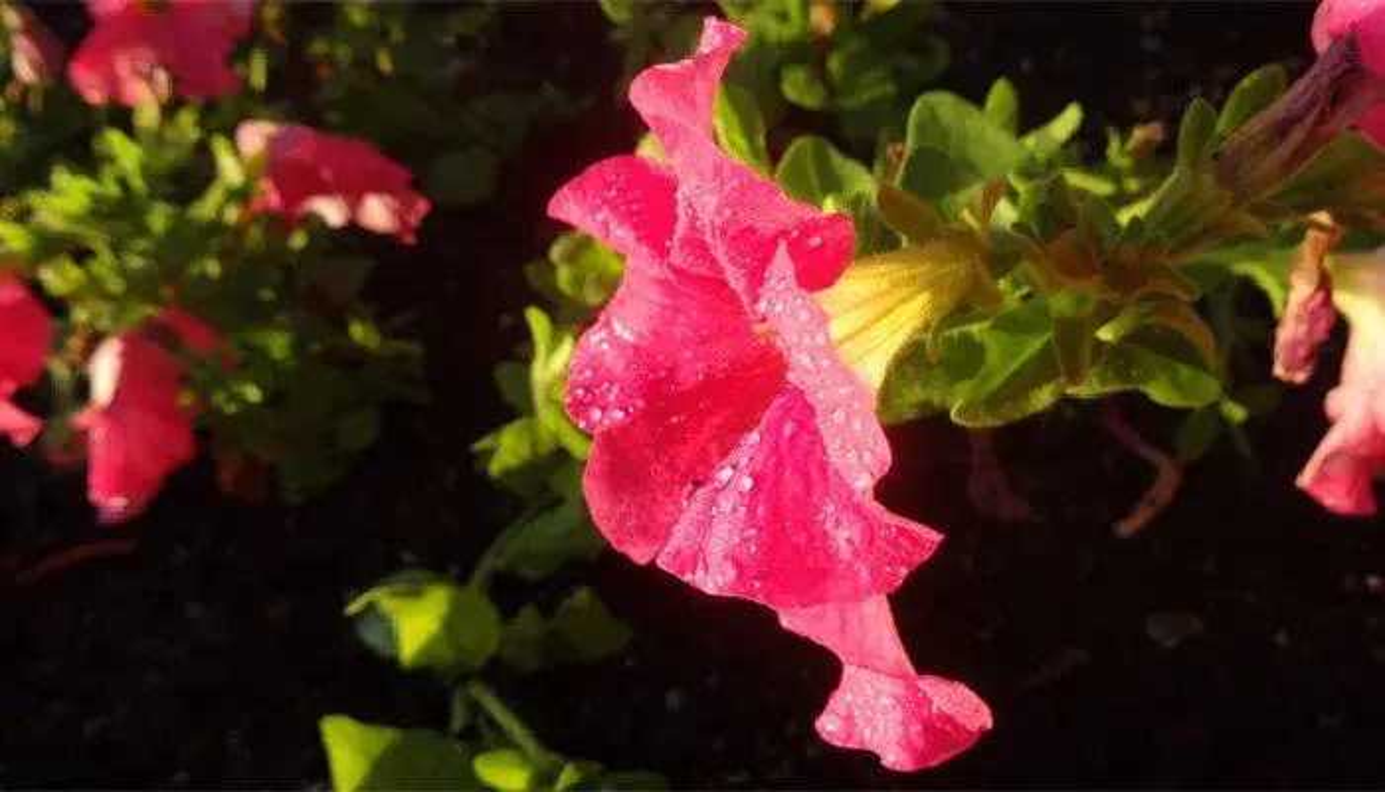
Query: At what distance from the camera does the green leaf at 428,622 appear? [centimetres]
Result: Its depth is about 25.3 cm.
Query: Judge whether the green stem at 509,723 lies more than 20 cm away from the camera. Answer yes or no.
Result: yes
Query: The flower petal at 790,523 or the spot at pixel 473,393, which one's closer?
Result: The flower petal at 790,523 is nearer the lens.
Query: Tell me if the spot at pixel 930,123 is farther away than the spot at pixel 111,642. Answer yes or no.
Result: no
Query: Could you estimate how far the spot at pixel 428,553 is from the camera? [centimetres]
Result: It's 30.6 cm away.
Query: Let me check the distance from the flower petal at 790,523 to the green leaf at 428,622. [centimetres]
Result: ~8.2 cm
